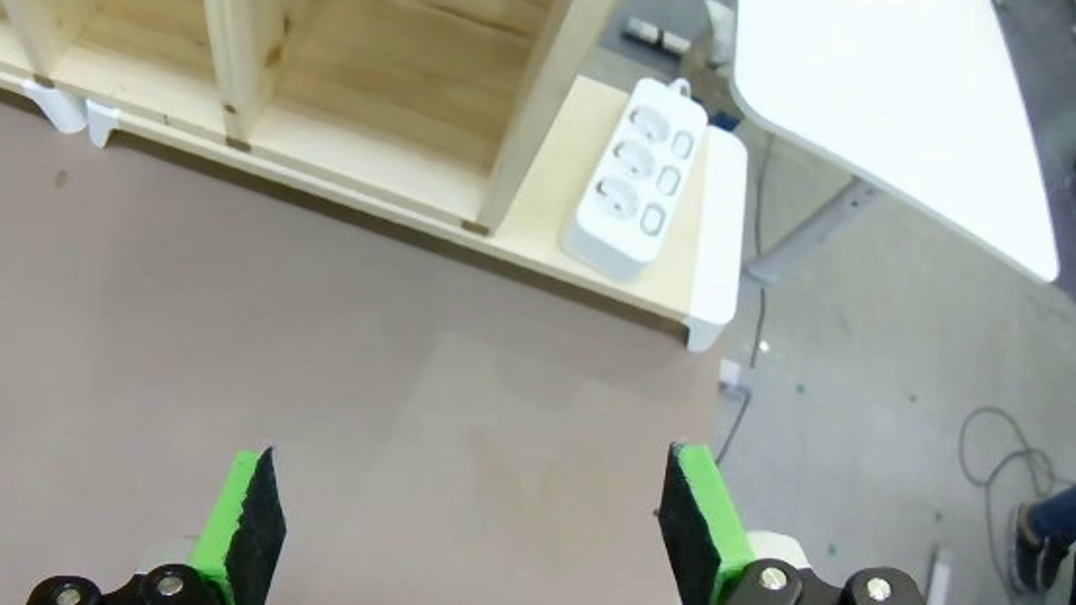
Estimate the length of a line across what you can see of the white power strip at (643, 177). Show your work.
True span: about 6.8 cm
Edges: (602, 157), (679, 194)
Span in pixels = sqrt((679 - 602)^2 + (194 - 157)^2) = 85 px
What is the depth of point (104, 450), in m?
0.460
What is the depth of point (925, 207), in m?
0.746
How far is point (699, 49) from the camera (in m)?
1.784
